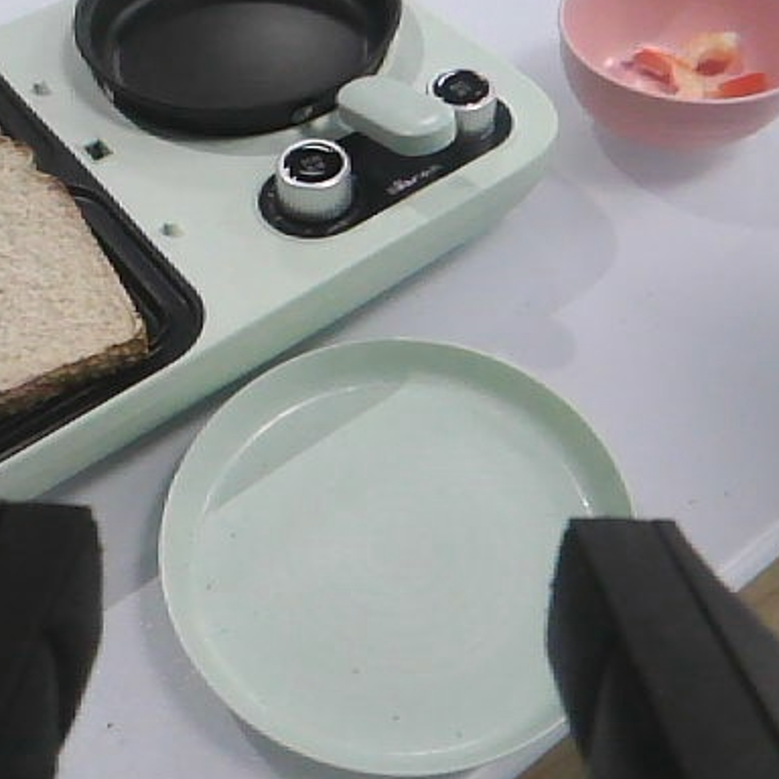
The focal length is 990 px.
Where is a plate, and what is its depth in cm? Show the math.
Location: (368, 510)
Edges: (315, 757), (451, 346)
Span in pixels = √((451 - 315)² + (757 - 346)²) = 433 px
Actual span ≈ 18.0 cm
Distance = focal length · actual span / span in pixels = 990 · 18.0 / 433 = 41.2 cm
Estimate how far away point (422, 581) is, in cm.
39.0
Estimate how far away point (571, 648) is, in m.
0.106
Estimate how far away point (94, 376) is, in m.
0.385
